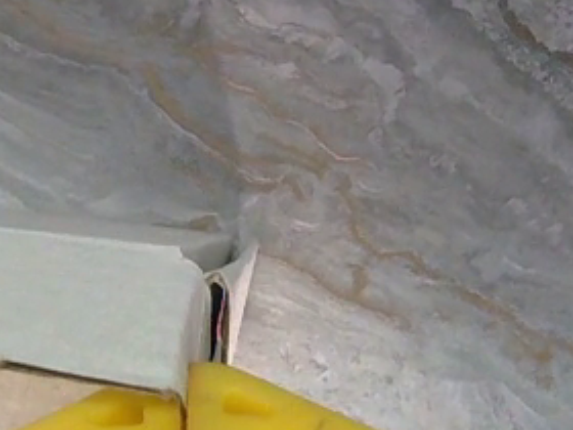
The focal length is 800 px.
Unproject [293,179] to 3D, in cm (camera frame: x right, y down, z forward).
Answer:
(0.2, -1.0, 23.2)

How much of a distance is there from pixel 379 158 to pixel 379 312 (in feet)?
0.139

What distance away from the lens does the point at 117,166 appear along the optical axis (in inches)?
9.13

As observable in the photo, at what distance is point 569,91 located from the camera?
9.15 inches

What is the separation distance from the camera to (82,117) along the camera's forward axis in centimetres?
23.2

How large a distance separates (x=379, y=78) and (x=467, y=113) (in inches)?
1.03

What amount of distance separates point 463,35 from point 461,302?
7.5 centimetres

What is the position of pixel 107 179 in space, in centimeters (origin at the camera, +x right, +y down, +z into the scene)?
(-5.3, -1.0, 23.2)

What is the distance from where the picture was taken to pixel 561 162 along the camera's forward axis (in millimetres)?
232

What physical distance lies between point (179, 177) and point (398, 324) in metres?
0.073

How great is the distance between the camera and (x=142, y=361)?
0.304ft

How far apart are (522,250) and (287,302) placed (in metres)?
0.066

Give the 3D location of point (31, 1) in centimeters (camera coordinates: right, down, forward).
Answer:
(-7.8, -6.5, 23.3)

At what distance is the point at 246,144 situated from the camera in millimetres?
232

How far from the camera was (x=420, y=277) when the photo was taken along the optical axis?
232 millimetres

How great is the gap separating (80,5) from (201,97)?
4.7 centimetres

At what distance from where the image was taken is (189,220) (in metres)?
0.230

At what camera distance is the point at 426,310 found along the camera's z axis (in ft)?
0.759
